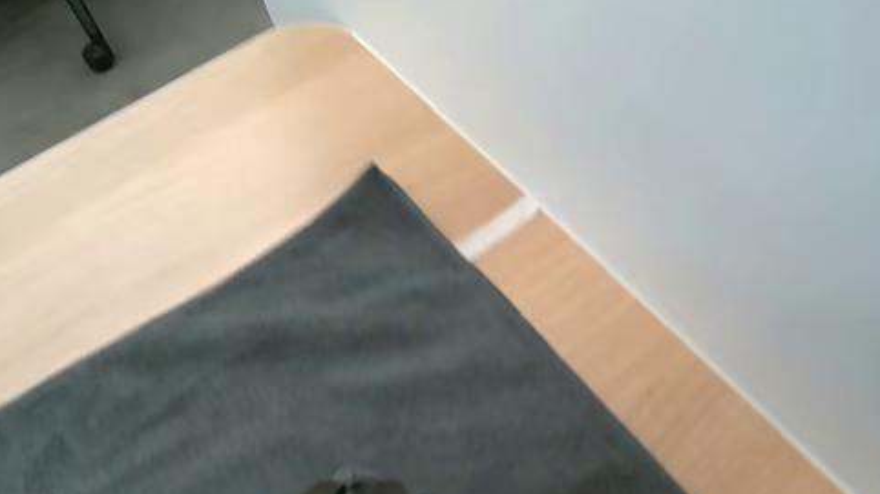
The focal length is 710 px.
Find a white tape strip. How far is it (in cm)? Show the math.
Position in the image: (526, 208)
Edge pixels: (462, 255), (536, 202)
Size in pixels = sqrt((536 - 462)^2 + (255 - 202)^2) = 91 px
Real size ≈ 4.7 cm
Distance from the camera = focal length * real size / size in pixels = 710 * 4.7 / 91 = 36.7 cm
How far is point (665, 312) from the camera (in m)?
0.31
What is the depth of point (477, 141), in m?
0.37
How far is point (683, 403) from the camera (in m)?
0.29
